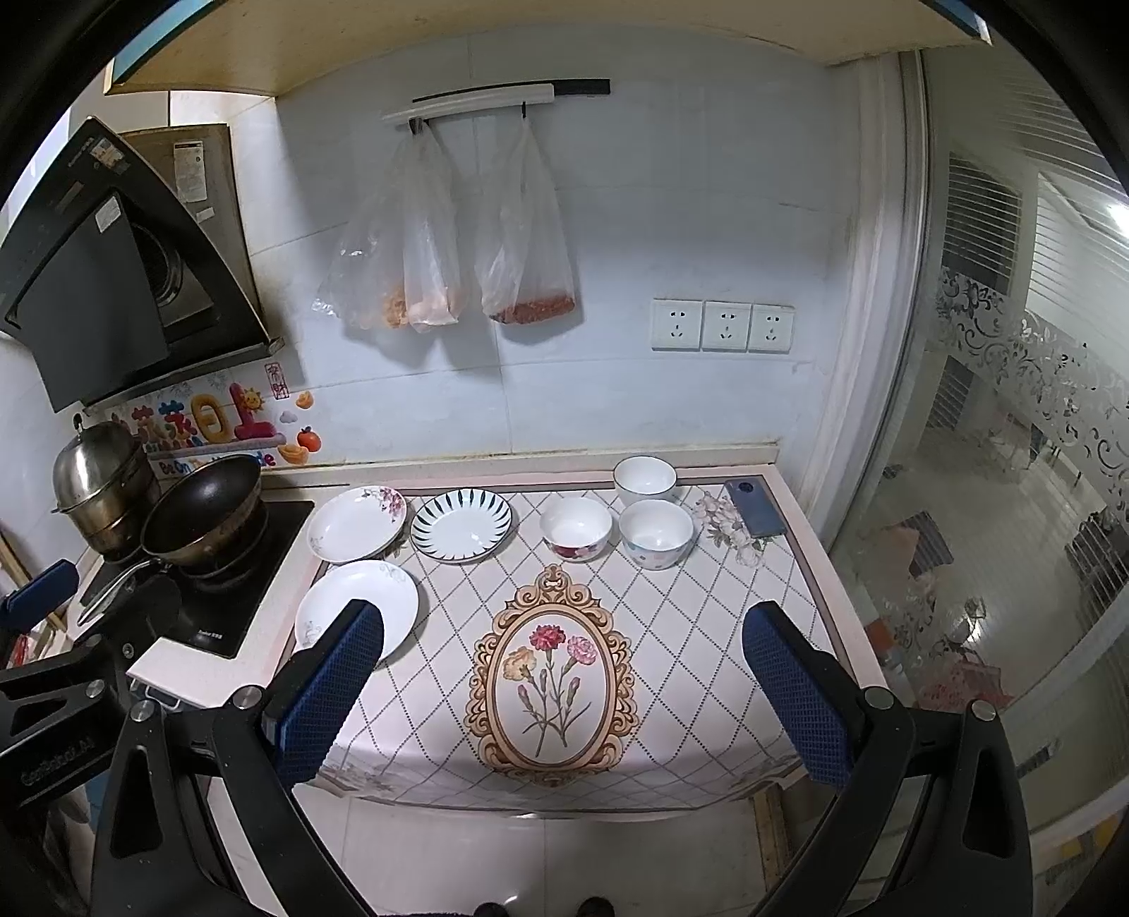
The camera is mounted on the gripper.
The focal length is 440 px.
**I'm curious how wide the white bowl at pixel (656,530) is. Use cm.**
11.6 cm or so.

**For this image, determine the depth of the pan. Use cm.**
Its depth is about 69.6 cm.

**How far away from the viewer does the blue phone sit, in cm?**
That's 76.5 cm.

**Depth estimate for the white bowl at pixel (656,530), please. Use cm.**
I'd estimate 70.1 cm.

